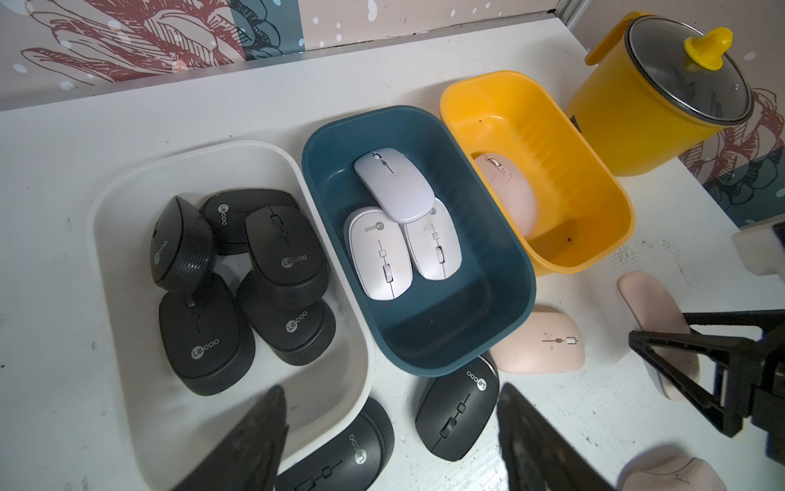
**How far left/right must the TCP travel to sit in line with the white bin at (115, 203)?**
The arm's lateral step to align the jaws with the white bin at (115, 203) is 0.225 m left.

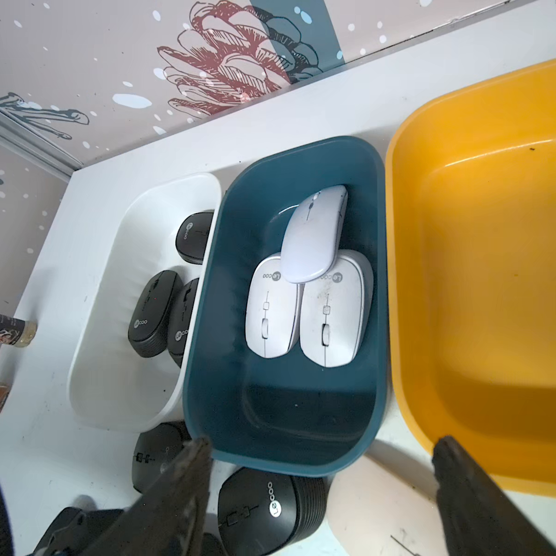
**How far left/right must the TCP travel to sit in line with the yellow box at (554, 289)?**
The arm's lateral step to align the jaws with the yellow box at (554, 289) is 0.165 m right.

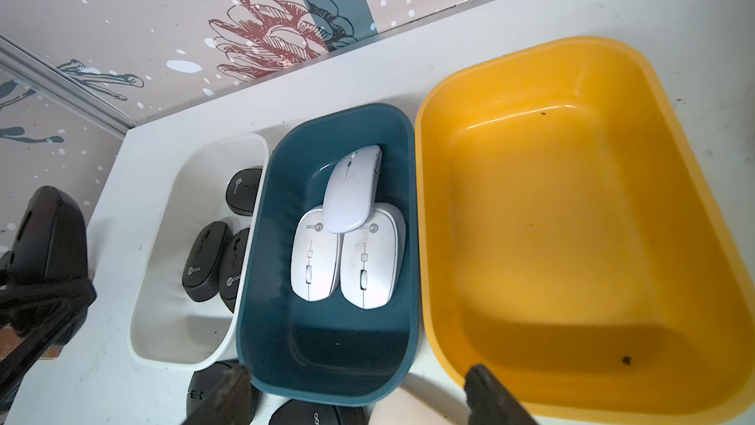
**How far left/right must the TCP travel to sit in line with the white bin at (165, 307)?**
The arm's lateral step to align the jaws with the white bin at (165, 307) is 0.242 m left.

